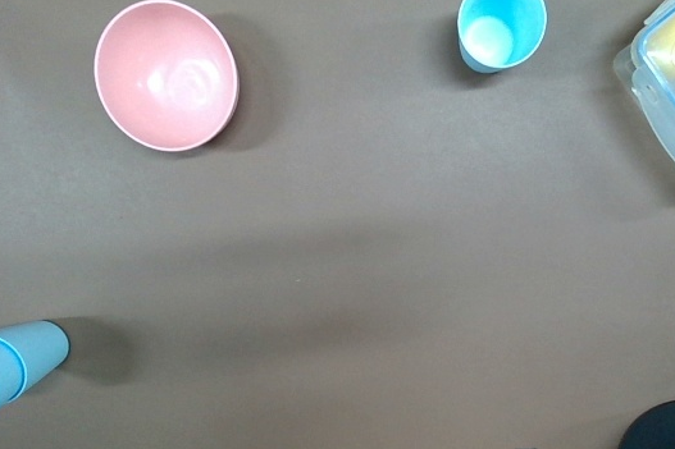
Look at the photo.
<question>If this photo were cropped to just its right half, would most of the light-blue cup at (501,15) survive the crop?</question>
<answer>Yes.</answer>
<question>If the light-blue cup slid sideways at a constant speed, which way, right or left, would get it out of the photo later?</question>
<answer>Left.</answer>
